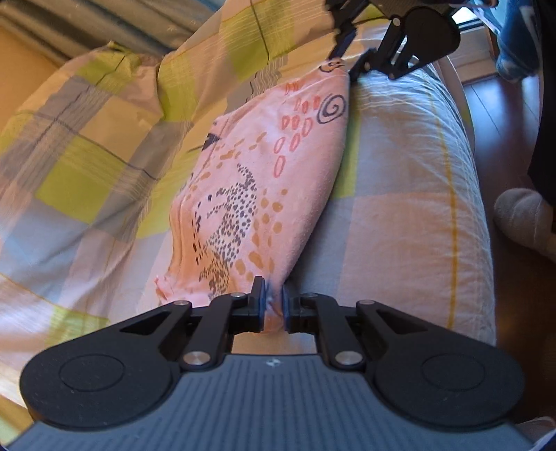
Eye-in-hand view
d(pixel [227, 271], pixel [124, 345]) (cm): 13.6
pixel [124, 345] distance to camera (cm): 5.7
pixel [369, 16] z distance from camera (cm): 29.5
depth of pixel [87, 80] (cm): 44.5
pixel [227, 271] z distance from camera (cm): 19.3
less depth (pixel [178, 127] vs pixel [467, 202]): pixel [467, 202]
